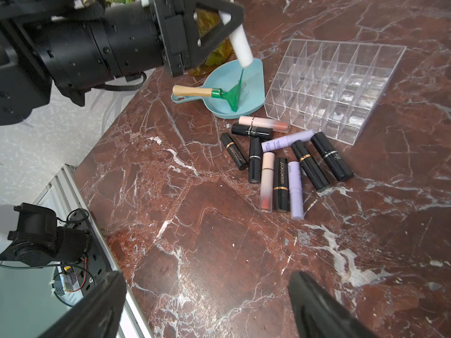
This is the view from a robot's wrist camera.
In the camera's view, which way, right or left, should the lilac tube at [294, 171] be pushed to move it away from the gripper?
right
If this photo were rotated a quarter turn clockwise, which part would the lilac tube end up in, bottom or top?
bottom
